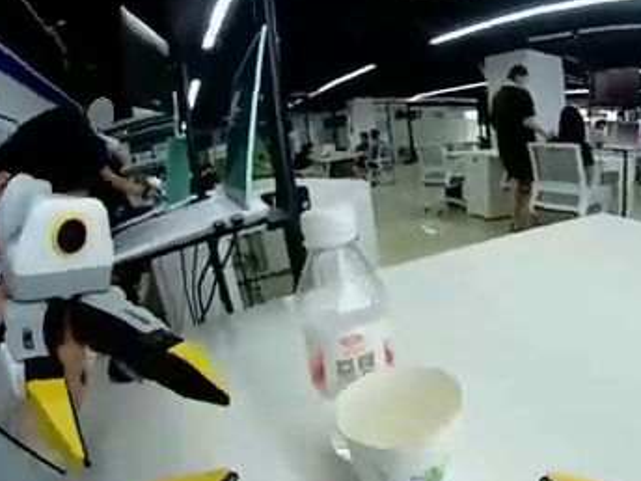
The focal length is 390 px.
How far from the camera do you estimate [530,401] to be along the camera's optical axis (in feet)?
0.889

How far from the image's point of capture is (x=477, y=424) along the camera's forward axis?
26.2cm

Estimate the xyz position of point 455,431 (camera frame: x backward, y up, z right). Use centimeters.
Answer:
(-17.7, -9.8, 6.8)

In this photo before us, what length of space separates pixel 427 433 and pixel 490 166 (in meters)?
3.855

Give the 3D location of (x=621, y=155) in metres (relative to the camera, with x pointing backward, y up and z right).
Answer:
(-2.615, 0.860, 2.503)

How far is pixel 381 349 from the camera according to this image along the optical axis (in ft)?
0.768

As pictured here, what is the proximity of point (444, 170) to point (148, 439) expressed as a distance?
4.439 metres

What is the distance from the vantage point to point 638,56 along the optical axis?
342.6cm

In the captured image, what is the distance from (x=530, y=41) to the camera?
435.7 cm

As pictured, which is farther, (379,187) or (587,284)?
(379,187)

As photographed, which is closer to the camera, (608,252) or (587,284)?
(587,284)

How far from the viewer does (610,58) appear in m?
3.761

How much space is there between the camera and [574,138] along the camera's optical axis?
2296mm

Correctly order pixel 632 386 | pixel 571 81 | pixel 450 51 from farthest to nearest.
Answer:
pixel 450 51, pixel 571 81, pixel 632 386

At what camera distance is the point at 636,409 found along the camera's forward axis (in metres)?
0.221

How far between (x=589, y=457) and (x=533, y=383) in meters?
0.102

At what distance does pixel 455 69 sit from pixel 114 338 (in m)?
5.891

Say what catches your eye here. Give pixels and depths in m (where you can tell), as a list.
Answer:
- white paper cup (403,435): 0.170 m
- clear water bottle (341,319)
